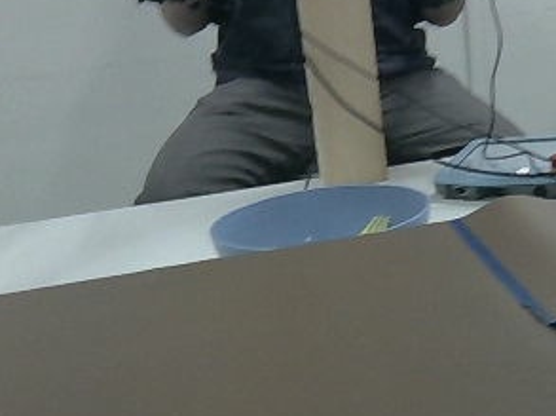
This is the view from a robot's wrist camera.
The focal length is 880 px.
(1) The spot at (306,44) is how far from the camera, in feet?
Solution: About 4.1 ft
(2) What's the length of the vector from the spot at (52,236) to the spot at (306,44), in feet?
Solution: About 1.4 ft
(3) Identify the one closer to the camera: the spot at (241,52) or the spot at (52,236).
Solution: The spot at (52,236)
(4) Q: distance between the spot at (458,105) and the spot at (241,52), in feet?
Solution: About 1.4 ft
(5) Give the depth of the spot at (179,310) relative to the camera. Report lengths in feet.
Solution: About 1.9 ft
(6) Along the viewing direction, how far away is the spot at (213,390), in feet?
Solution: About 1.5 ft
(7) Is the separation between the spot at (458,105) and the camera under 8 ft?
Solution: Yep
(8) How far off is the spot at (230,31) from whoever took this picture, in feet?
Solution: About 5.6 ft
